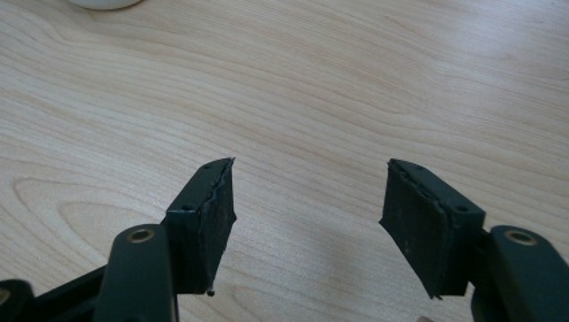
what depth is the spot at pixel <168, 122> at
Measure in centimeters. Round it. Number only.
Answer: 16
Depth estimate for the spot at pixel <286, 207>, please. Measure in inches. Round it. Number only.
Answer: 6
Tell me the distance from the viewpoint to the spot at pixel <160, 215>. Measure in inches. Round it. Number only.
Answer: 5
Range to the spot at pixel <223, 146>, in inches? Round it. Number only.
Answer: 6
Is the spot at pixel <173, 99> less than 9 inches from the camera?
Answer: yep
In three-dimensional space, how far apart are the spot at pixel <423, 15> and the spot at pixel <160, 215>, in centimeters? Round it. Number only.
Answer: 24
